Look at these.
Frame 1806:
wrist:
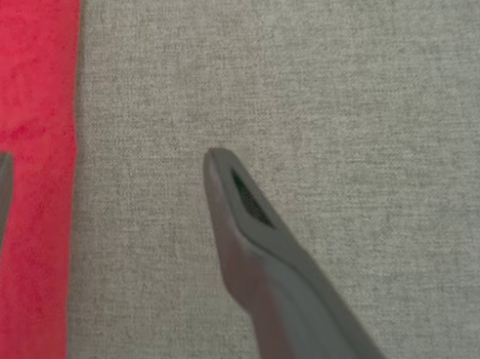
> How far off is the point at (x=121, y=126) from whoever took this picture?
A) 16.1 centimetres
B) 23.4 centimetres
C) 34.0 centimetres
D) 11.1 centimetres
A) 16.1 centimetres
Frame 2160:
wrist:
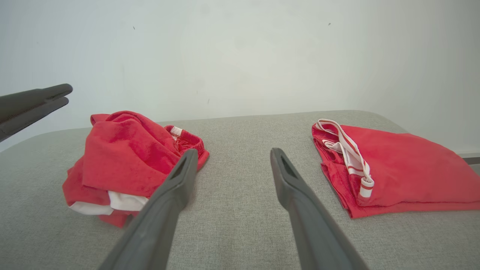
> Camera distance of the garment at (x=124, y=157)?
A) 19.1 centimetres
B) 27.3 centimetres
A) 19.1 centimetres
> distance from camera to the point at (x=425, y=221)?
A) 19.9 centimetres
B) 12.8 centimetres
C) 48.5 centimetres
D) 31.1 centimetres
A) 19.9 centimetres
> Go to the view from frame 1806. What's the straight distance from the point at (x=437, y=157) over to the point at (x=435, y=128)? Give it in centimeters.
1.0 centimetres
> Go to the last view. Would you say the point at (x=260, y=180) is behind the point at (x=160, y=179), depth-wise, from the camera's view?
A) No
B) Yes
B) Yes
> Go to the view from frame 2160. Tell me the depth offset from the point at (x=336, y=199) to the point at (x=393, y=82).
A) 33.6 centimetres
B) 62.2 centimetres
A) 33.6 centimetres
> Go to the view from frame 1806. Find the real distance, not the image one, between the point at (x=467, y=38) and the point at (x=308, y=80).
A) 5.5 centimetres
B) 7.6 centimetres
A) 5.5 centimetres
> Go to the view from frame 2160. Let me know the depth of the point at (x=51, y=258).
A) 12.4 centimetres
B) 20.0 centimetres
B) 20.0 centimetres
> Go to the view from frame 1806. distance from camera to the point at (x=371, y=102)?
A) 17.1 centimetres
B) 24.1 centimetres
A) 17.1 centimetres
